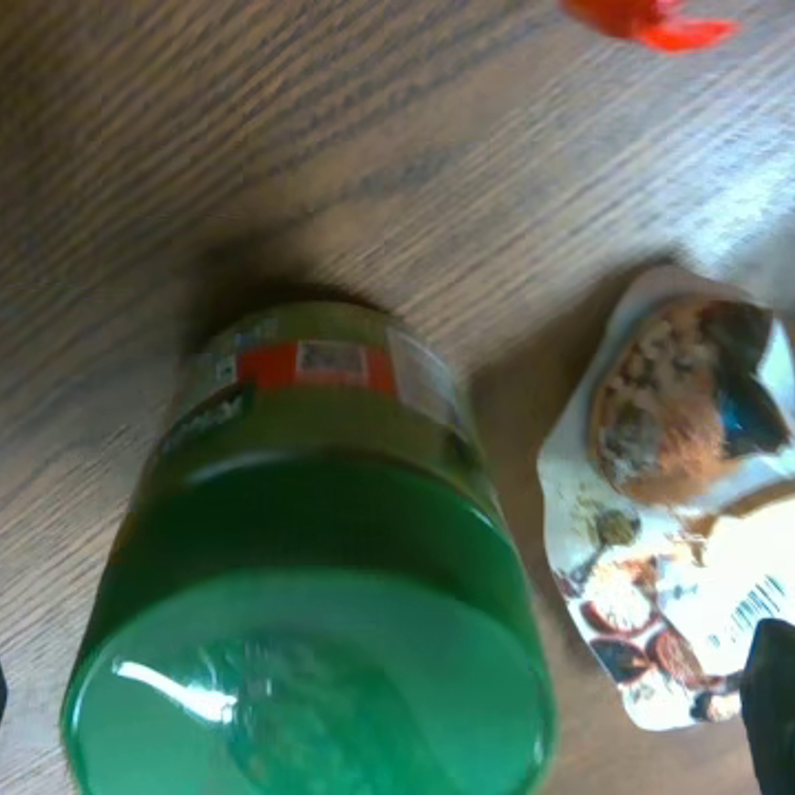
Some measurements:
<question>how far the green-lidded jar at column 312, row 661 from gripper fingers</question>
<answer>About 1.3 cm straight-line.</answer>
